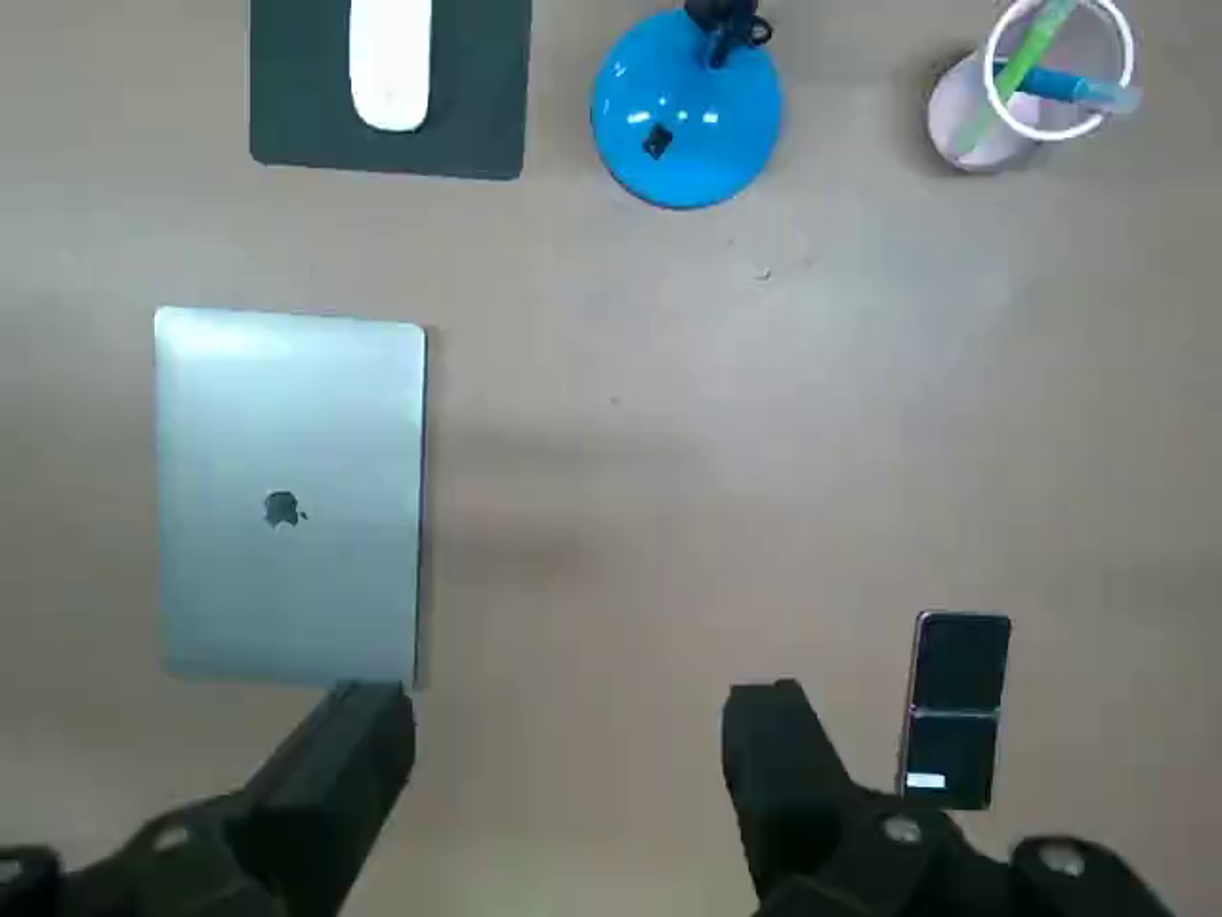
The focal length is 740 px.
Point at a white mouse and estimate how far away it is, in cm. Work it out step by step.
Pixel: (388, 29)
Opposite edges: (350, 65), (428, 65)
Span in pixels = 428 - 350 = 78 px
Physical span ≈ 5.7 cm
Depth = focal length × physical span / span in pixels = 740 × 5.7 / 78 = 54.1 cm
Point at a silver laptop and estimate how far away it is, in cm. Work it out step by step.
Pixel: (291, 415)
Opposite edges: (282, 678), (291, 315)
Span in pixels = √((291 - 282)² + (678 - 315)²) = 363 px
Physical span ≈ 29.7 cm
Depth = focal length × physical span / span in pixels = 740 × 29.7 / 363 = 60.5 cm
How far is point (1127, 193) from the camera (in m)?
0.543
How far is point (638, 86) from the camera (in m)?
0.531
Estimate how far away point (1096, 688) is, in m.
0.597
